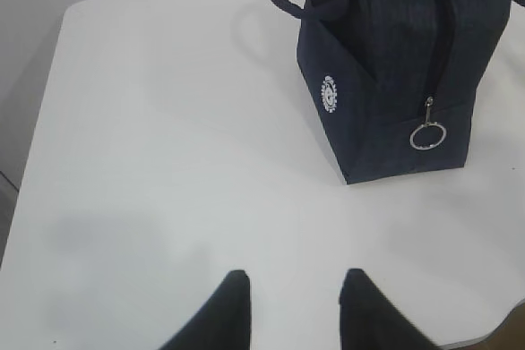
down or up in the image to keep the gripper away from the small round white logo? Down.
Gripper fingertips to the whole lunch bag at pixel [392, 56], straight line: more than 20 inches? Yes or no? No.
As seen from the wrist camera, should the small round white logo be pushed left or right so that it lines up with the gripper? Left.
